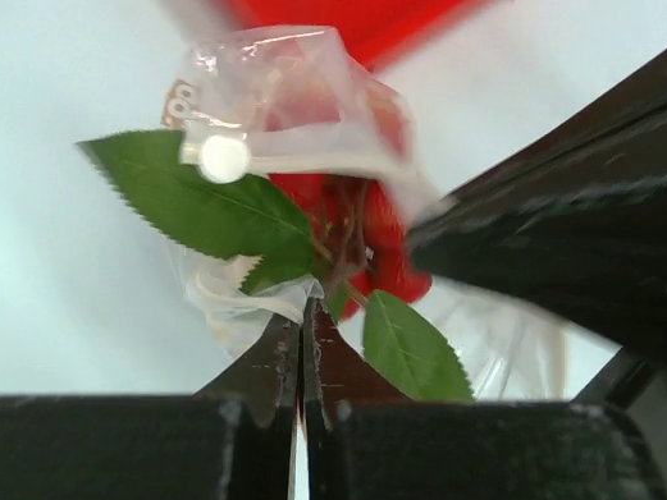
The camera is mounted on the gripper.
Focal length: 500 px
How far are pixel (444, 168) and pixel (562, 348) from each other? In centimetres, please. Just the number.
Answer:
16.8
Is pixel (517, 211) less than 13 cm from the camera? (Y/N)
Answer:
Y
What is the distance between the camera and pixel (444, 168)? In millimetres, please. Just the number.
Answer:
408
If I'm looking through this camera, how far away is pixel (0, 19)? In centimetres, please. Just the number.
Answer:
38.0
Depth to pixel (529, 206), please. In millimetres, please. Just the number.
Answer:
98
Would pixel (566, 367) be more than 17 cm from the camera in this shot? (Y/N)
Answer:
Y
